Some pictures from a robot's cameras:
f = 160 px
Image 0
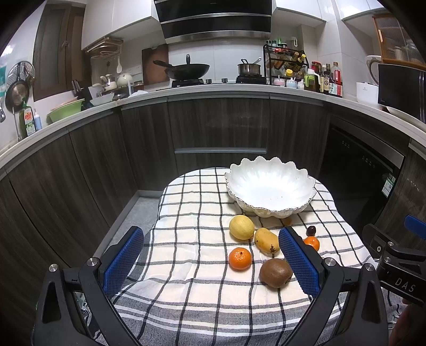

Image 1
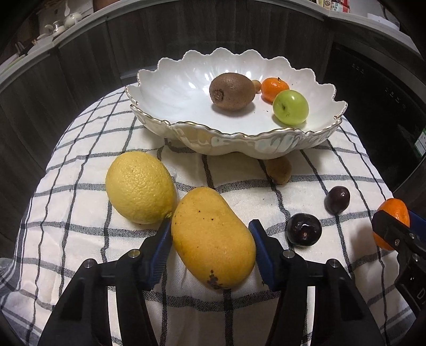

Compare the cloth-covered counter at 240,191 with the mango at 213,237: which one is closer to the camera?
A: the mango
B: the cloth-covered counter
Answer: A
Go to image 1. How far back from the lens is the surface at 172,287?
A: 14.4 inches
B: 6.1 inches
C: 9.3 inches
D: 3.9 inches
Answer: D
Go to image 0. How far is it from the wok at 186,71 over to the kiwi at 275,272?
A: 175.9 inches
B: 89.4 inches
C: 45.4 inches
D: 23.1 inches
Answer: C
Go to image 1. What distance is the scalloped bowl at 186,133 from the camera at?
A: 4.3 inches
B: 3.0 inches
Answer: A
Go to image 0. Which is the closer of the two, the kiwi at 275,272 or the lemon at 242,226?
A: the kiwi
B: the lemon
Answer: A
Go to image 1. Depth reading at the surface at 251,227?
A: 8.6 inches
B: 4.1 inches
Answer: B
